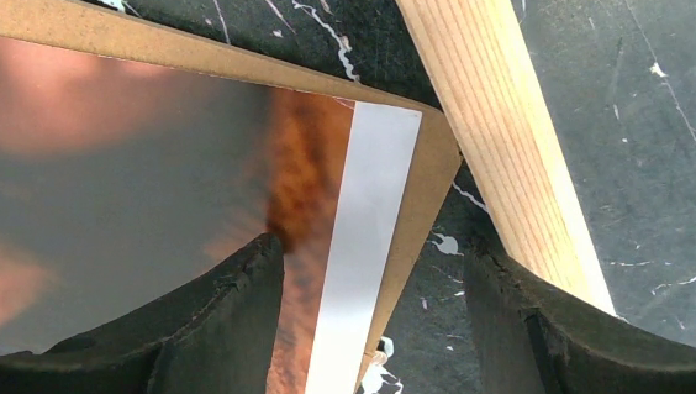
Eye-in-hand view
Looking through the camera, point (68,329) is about 0.184 m away.
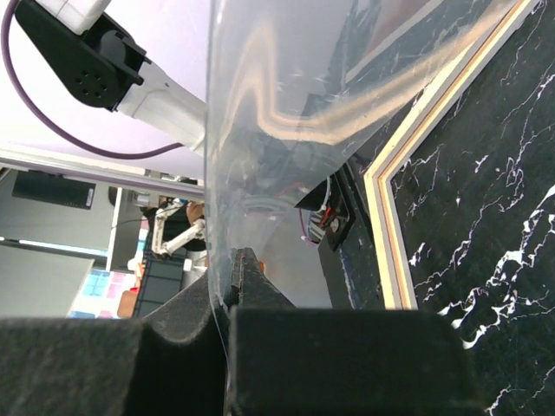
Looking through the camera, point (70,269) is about 2.826 m away.
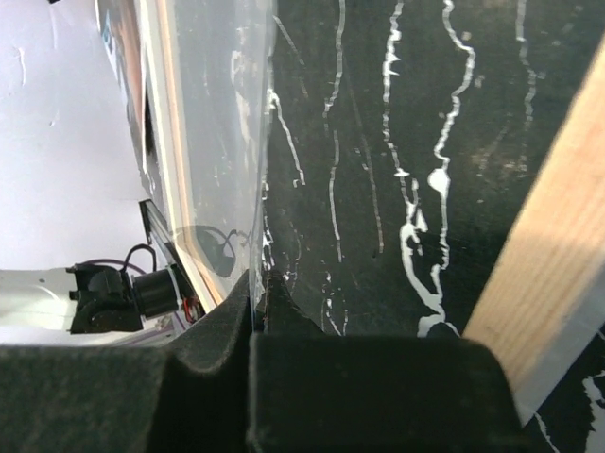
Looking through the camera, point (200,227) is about 0.384 m away.
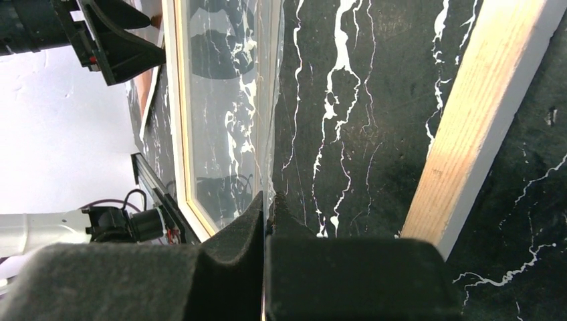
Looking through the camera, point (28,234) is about 0.432 m away.
